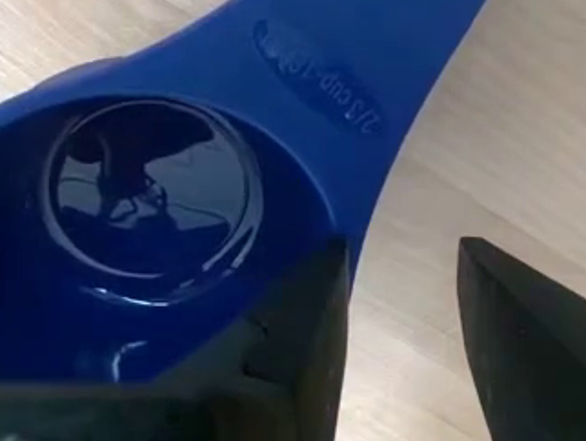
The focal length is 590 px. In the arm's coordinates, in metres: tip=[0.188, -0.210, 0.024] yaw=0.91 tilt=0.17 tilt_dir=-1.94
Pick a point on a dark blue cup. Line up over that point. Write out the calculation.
Dark blue cup: pixel (166, 223)
Spot straight below the gripper: (420, 185)
Gap right in the image ≈ -0.056 m
Gap up in the image ≈ -0.004 m
Image right, in the arm's axes = (cos(yaw), sin(yaw)) = (cos(0.91), sin(0.91)) = (0.614, 0.790)
Image up, in the arm's axes = (-sin(yaw), cos(yaw)) = (-0.790, 0.614)
Move = gap right * image right + gap up * image up = -0.056 * (0.614, 0.790) + (-0.004) * (-0.790, 0.614) = (-0.031, -0.047) m
New position = tip + move = (0.188, -0.210) + (-0.031, -0.047) = (0.157, -0.257) m
Length of the move = sqrt((-0.031)^2 + (-0.047)^2) = 0.056 m
Lined up before the move (within 0.02 m)? 0.056 >= 0.02, so no
